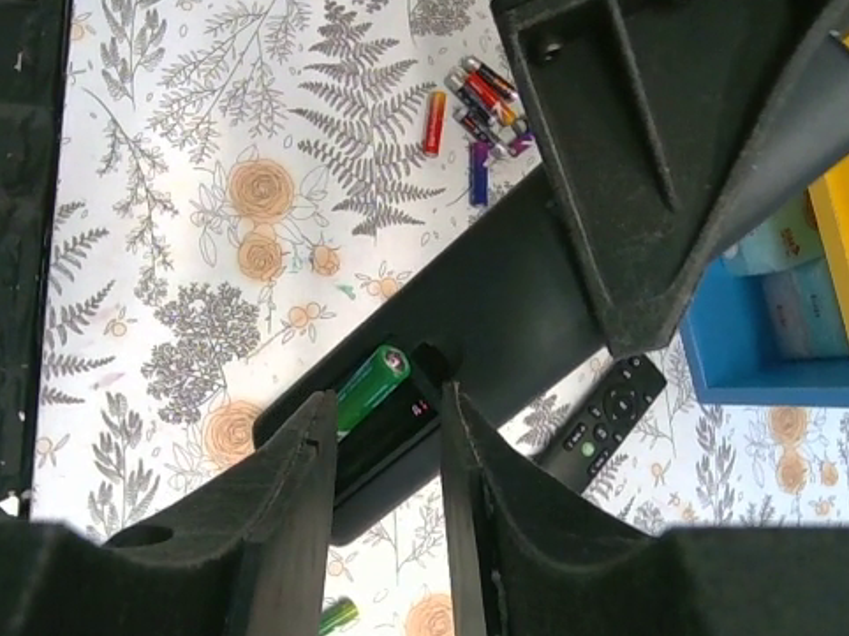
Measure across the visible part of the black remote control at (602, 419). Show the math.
Real size ≈ 3.7 cm
Edge pixels: (583, 403), (626, 438)
Size in pixels = √((626 − 583)² + (438 − 403)²) = 55 px
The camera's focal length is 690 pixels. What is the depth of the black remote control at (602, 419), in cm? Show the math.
Distance from the camera = focal length × real size ÷ size in pixels = 690 × 3.7 ÷ 55 = 46.4 cm
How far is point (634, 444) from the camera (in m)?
0.483
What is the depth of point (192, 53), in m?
0.416
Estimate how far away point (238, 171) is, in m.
0.417
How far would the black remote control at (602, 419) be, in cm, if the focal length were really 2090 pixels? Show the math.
Distance from the camera = focal length × real size ÷ size in pixels = 2090 × 3.7 ÷ 55 = 140.6 cm
